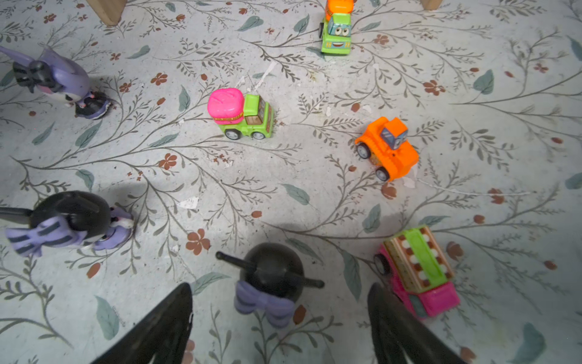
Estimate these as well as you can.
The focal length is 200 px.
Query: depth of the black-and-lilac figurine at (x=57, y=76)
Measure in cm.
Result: 15.9 centimeters
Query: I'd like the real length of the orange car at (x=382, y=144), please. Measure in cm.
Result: 4.4 centimeters
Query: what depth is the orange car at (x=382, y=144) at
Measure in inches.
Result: 6.0 inches
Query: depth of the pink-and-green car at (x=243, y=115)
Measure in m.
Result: 0.163 meters
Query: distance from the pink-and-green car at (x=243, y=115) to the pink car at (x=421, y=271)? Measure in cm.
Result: 15.2 centimeters
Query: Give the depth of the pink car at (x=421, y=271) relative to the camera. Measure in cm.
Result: 11.2 centimeters
